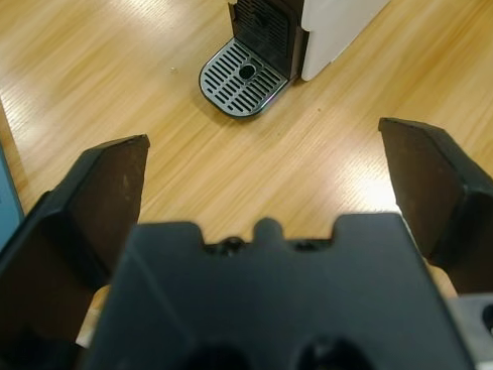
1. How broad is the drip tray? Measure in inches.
3.2 in
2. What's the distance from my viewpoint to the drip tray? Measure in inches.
12.9 in
